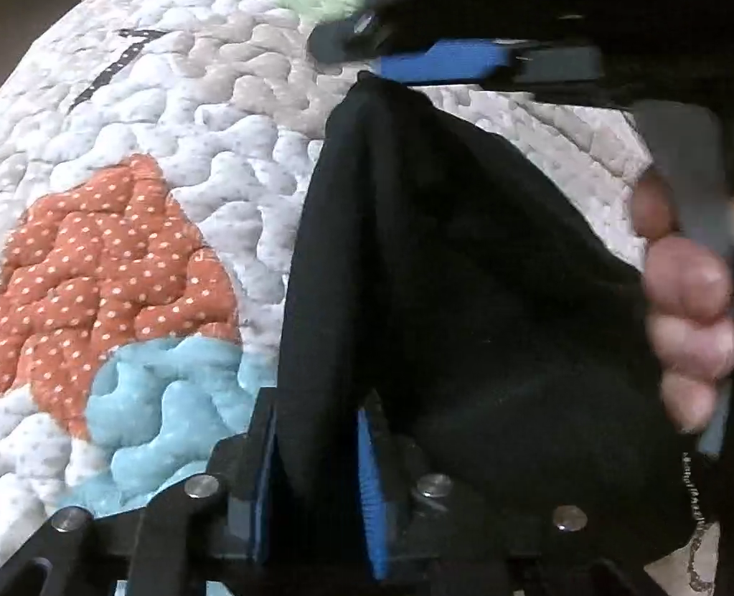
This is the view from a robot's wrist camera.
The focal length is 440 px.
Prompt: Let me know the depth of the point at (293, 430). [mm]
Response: Roughly 99 millimetres

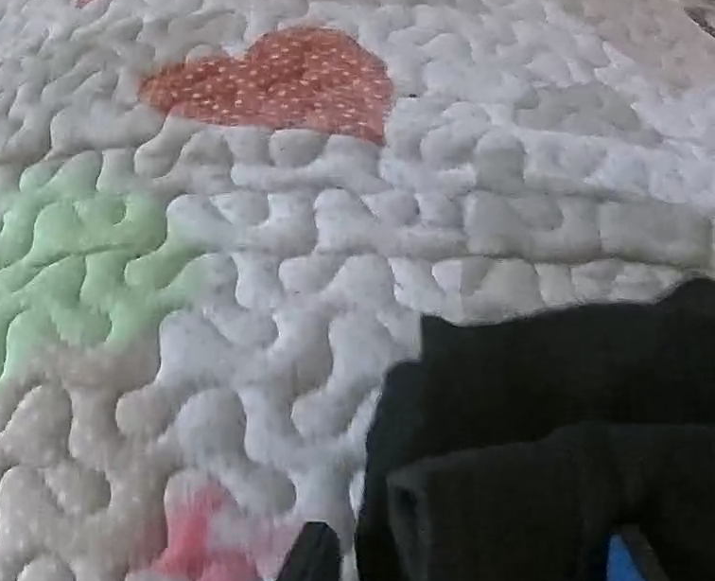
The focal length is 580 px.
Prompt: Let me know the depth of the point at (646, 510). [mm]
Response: Roughly 98 millimetres

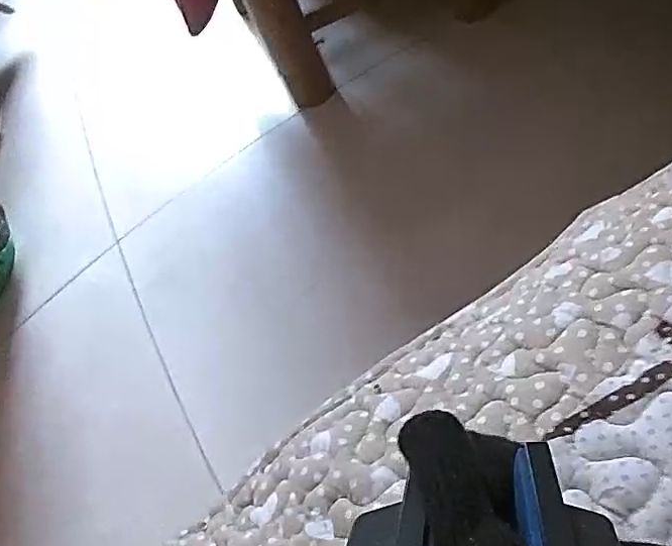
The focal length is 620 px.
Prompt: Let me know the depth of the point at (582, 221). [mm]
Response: Roughly 273 millimetres

